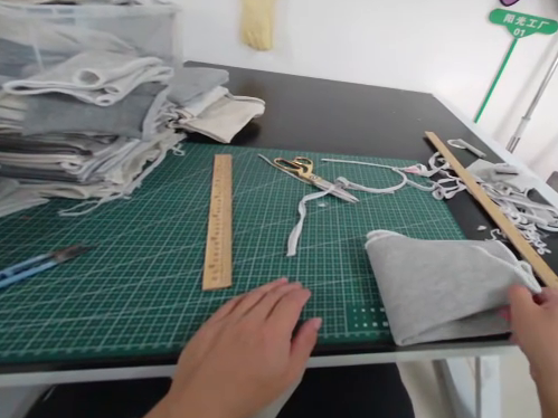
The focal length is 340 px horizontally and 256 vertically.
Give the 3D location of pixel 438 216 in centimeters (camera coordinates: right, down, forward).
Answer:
(25.6, 2.5, 54.3)

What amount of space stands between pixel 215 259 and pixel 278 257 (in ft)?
0.226

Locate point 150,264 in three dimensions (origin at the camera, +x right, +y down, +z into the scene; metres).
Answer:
(-0.130, 0.072, 0.474)

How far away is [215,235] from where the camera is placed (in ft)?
1.659

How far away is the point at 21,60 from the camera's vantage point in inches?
26.89

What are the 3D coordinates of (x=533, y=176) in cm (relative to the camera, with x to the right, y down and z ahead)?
(55.5, -7.6, 65.4)

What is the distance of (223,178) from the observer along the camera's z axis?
24.54 inches

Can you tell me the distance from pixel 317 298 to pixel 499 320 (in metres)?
0.199

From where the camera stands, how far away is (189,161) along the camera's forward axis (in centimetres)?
67.5

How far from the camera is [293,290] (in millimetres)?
397

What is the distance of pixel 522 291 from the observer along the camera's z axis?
1.112ft

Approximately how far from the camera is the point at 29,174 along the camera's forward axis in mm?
561

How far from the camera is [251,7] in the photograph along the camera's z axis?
1119 millimetres

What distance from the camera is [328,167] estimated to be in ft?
2.191

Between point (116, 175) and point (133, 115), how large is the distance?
133 mm

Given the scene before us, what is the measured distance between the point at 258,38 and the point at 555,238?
127.0 cm

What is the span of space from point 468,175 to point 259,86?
104.5 cm

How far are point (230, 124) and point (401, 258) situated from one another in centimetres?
50.4
